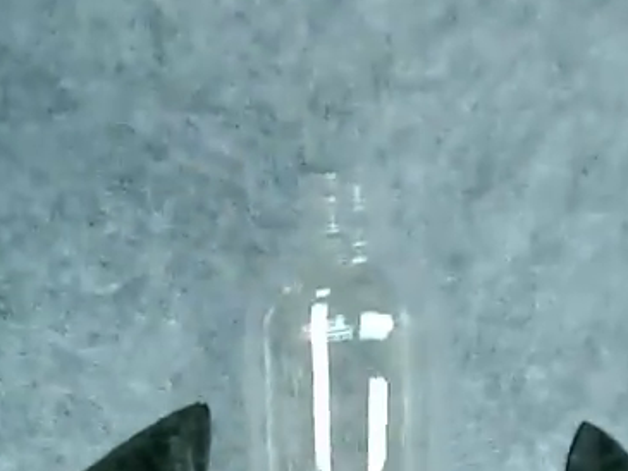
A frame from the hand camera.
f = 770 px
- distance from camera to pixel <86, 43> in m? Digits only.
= 0.16
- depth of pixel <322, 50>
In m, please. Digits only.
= 0.16
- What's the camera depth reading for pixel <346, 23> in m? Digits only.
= 0.16
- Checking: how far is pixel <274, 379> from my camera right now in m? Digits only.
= 0.17
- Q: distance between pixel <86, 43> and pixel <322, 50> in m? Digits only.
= 0.05
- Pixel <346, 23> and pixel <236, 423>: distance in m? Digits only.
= 0.09
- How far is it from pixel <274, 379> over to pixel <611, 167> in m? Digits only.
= 0.09
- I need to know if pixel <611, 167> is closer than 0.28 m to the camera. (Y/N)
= Y
